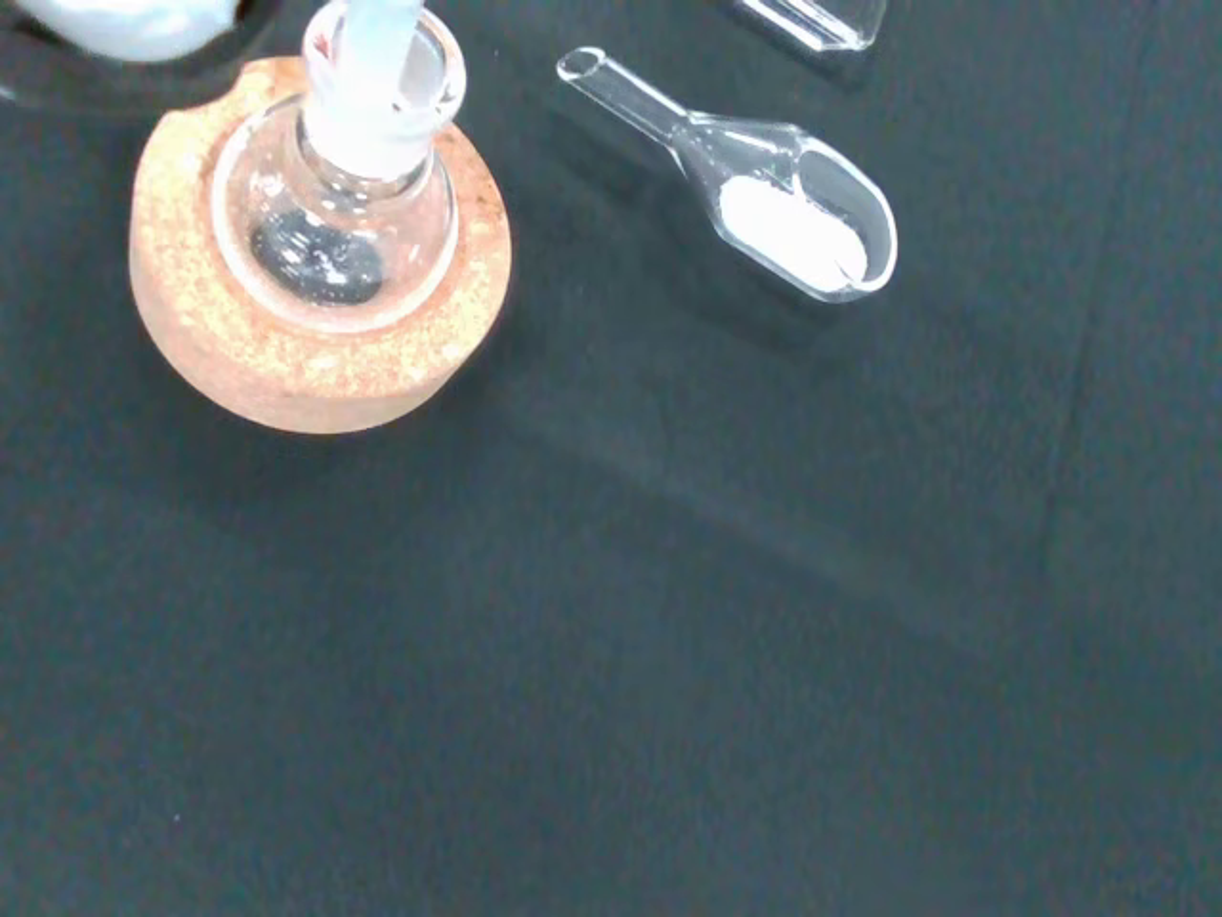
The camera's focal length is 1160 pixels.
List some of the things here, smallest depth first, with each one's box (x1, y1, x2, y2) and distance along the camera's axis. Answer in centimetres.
1. clear glass flask: [212, 0, 466, 332], 23.2 cm
2. round cork ring: [130, 57, 512, 434], 23.6 cm
3. glass weighing funnel: [558, 48, 897, 304], 32.2 cm
4. white powder: [720, 176, 869, 292], 32.8 cm

